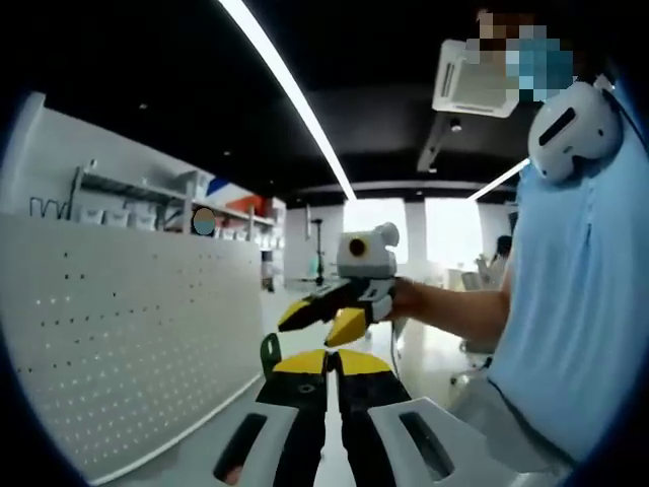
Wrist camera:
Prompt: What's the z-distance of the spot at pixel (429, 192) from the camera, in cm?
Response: The spot at pixel (429, 192) is at a depth of 523.7 centimeters.

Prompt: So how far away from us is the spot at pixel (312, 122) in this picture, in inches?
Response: The distance between the lens and the spot at pixel (312, 122) is 84.5 inches.

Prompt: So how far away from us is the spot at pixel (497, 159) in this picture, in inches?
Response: Relative to the camera, the spot at pixel (497, 159) sits at a depth of 127.5 inches.

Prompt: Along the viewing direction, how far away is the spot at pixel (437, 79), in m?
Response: The range from the camera to the spot at pixel (437, 79) is 1.211 meters.

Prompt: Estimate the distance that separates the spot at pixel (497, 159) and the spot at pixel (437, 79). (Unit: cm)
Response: Between the spot at pixel (497, 159) and the spot at pixel (437, 79), the distance is 339.8 centimeters.

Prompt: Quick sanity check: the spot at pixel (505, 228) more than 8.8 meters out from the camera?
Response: no

